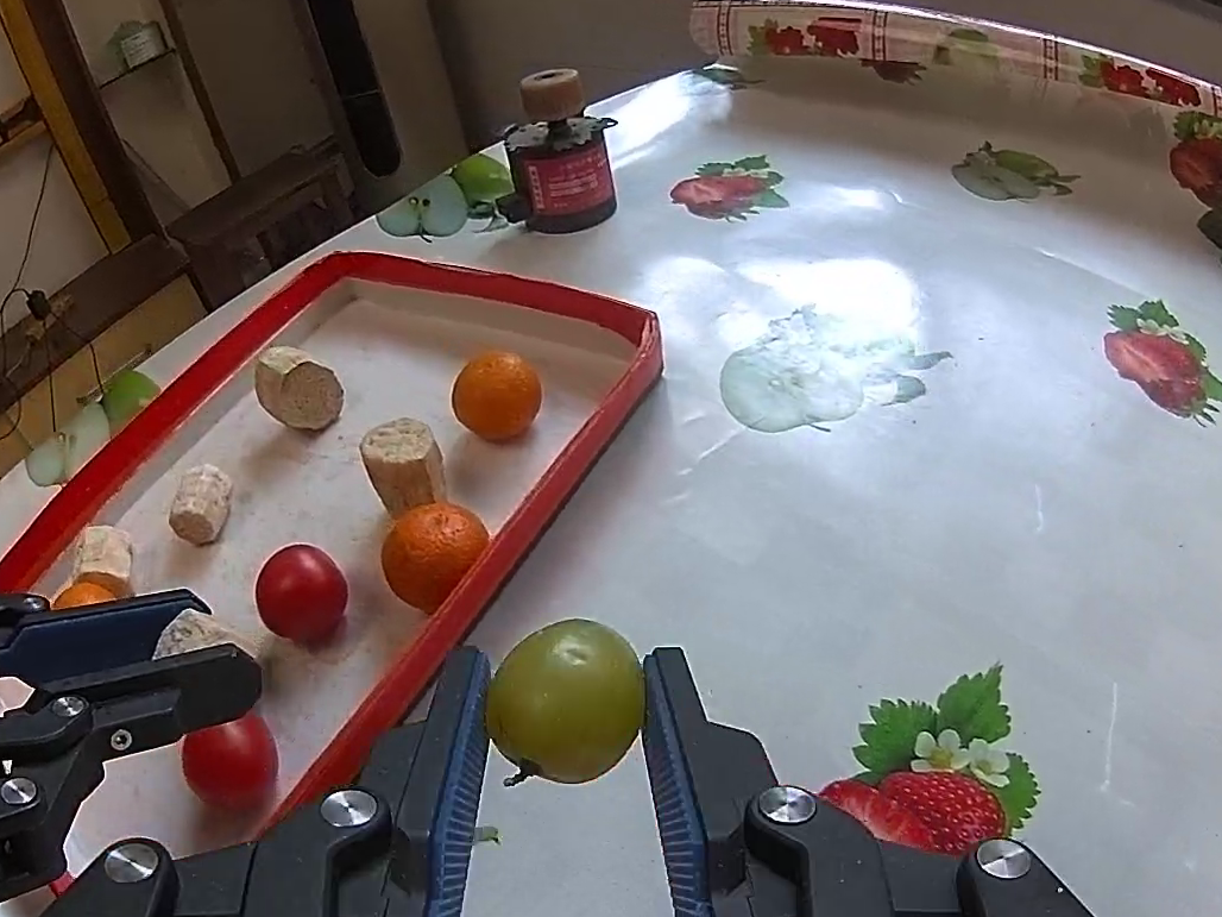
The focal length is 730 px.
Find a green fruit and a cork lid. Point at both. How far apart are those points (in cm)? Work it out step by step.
Green fruit: pixel (571, 689), depth: about 11.0 cm
Cork lid: pixel (550, 93), depth: about 35.3 cm
Offset across the image: about 23.9 cm
Depth offset = 35.3 - 11.0 = 24.3 cm
Total distance = sqrt(offset across the image^2 + depth offset^2) = sqrt(23.9^2 + 24.3^2) = 34.1 cm
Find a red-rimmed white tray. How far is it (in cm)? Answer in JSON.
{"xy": [392, 324], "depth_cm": 36.6}
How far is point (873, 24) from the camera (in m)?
0.406
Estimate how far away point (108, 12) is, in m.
1.384
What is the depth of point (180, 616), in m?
0.167
